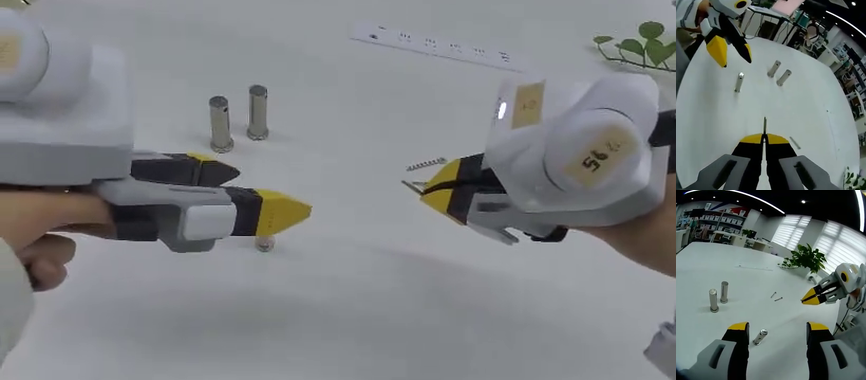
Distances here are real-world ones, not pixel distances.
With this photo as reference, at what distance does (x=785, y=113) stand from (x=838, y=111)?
0.434 m

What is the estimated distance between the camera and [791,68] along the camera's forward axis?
42.4 cm

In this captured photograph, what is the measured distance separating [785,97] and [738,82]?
16.3 cm

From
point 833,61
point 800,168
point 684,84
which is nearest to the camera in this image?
point 800,168

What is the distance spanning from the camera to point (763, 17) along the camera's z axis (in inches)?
52.82

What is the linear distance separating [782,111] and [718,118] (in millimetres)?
178

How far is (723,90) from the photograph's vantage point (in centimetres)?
21.9

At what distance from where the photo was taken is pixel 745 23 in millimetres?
1512

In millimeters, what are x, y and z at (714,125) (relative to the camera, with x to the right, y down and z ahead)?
(-123, 69, 166)

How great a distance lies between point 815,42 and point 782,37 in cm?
88.2

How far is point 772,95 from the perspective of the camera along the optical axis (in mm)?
283

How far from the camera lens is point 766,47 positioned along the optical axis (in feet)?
1.421

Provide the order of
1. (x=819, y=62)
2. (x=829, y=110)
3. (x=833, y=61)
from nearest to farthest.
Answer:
(x=829, y=110) < (x=819, y=62) < (x=833, y=61)

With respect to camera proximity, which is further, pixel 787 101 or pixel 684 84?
pixel 787 101

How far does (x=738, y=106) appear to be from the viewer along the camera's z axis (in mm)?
217

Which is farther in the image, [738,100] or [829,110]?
[829,110]

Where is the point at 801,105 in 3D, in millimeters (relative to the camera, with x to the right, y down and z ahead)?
(111, 38, 320)

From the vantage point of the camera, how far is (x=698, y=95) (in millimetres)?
177

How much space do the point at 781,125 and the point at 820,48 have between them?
145.94 inches

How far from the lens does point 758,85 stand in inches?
11.04

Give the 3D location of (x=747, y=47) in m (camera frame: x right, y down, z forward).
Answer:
(-0.052, -0.110, 0.185)

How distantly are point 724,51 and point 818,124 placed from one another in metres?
0.370
